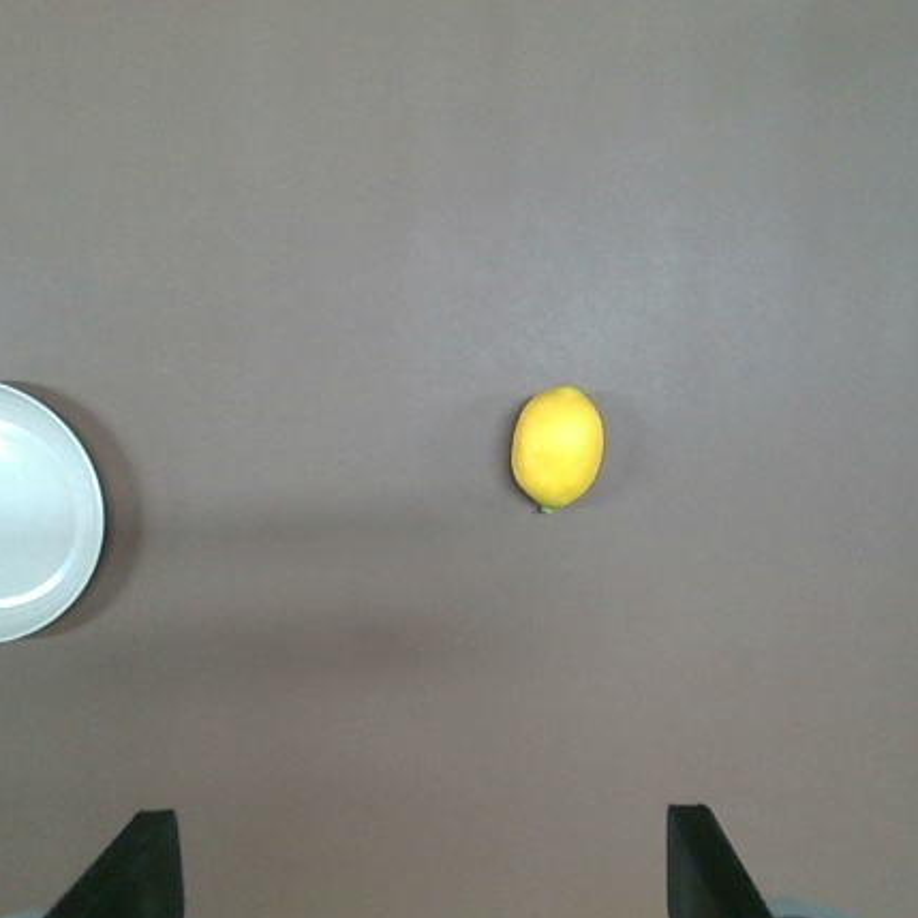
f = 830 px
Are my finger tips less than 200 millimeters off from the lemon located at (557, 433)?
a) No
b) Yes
a) No
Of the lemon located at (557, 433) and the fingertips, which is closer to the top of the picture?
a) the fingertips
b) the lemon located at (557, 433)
b) the lemon located at (557, 433)
